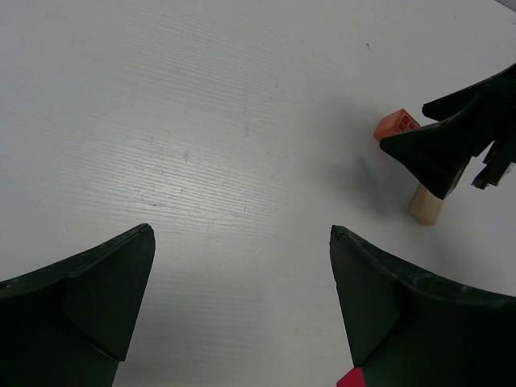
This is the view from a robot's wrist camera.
gripper pushed 13 centimetres where it points... still short of the brown-orange cube seen at (400,121)? True or false?
True.

On which side, left or right, of the fingers is the brown-orange cube seen at (400,121)? Tell me briefly.
Looks like right.

